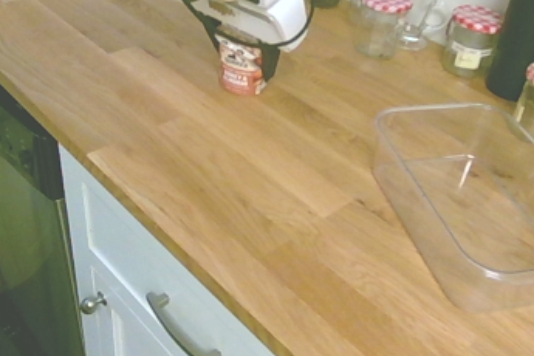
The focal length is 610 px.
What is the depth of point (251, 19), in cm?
73.2
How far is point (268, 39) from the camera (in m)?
0.740
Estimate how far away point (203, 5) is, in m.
0.778
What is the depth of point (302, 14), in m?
0.713
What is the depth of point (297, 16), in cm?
70.7
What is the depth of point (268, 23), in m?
0.716
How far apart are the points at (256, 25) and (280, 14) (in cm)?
5.7
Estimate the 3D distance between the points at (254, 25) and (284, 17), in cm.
5.9
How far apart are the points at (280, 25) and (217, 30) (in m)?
0.163
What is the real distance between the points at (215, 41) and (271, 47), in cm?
11.1
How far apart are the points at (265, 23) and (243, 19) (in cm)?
3.6
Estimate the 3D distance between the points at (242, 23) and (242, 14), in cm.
1.7
